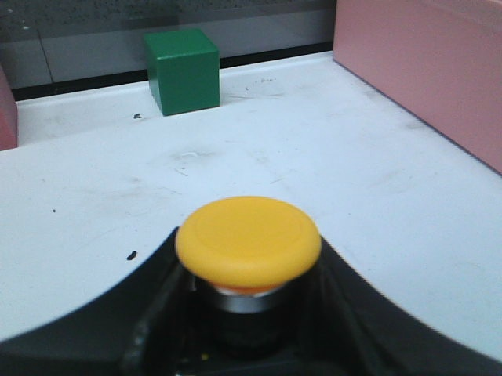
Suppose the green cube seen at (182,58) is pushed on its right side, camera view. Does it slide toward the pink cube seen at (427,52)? No
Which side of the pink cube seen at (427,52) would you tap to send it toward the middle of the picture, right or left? Right
